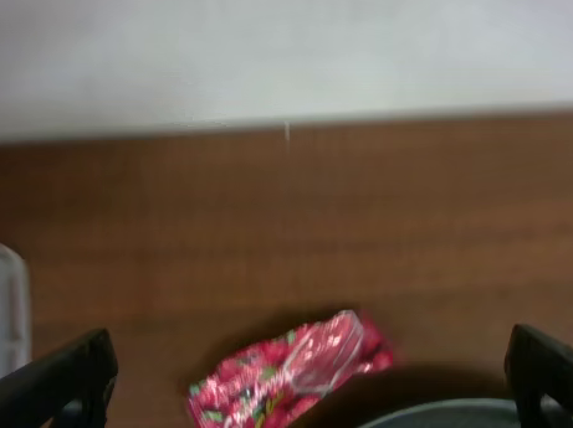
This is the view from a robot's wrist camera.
Is the red shiny wrapper less than 44 cm from where the fingers end?
Yes.
